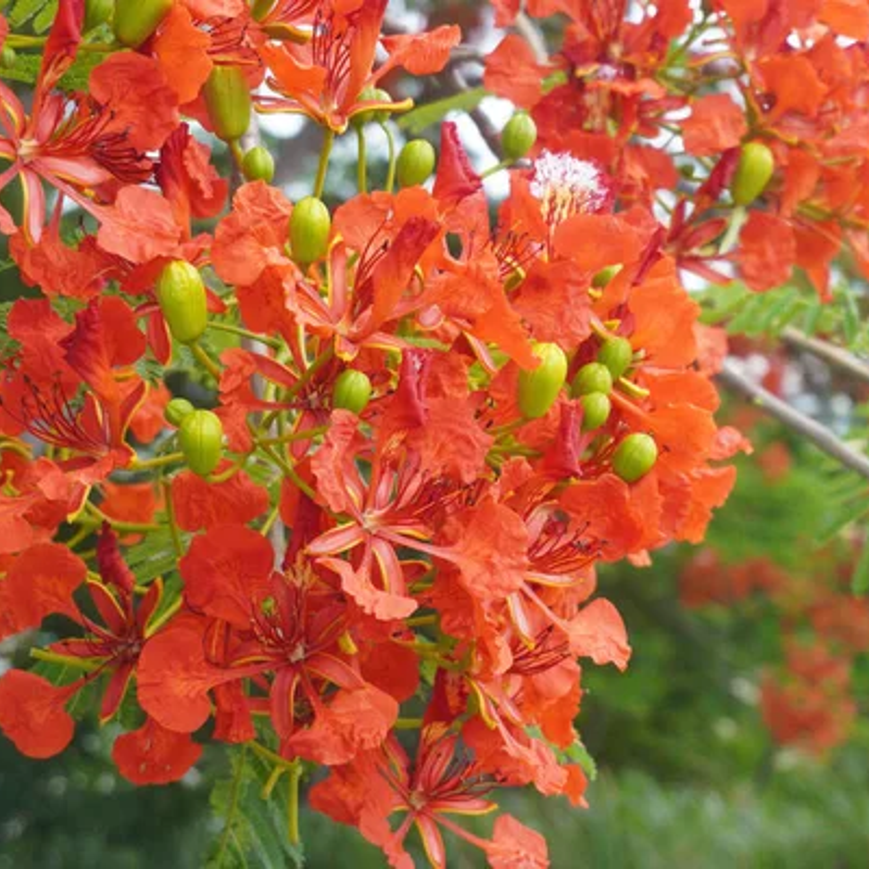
From the image, the width of the green seed pod at (183,300) is estimated at 14 mm.
In real life, the green seed pod at (183,300) is about 24 mm long.
